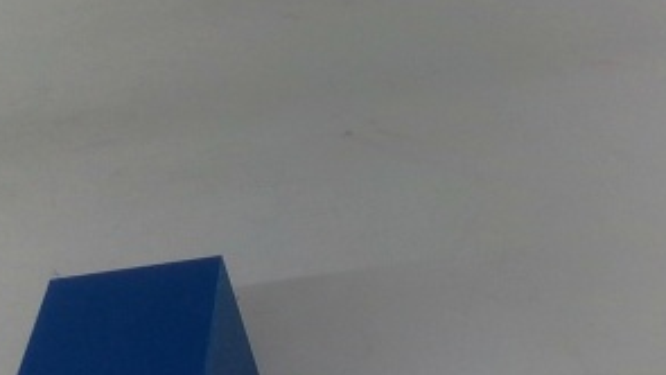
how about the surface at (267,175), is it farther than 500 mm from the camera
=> nope
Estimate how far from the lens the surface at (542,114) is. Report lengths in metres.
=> 0.420 m
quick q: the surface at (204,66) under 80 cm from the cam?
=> yep
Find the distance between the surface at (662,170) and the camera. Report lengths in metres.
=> 0.374 m
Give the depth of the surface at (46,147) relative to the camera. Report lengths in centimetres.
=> 46.9 cm
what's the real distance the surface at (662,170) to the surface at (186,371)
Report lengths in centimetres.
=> 20.7 cm
